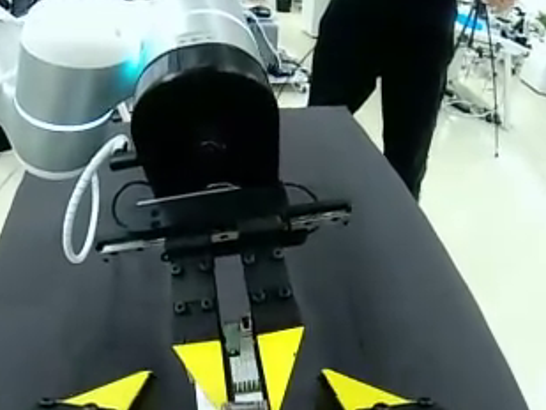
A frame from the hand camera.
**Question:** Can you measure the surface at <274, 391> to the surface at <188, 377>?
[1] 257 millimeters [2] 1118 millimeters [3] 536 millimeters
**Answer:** [1] 257 millimeters

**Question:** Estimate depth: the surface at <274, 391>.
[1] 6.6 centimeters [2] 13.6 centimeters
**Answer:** [2] 13.6 centimeters

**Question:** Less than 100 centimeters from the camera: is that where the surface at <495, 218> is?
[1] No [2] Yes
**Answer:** [1] No

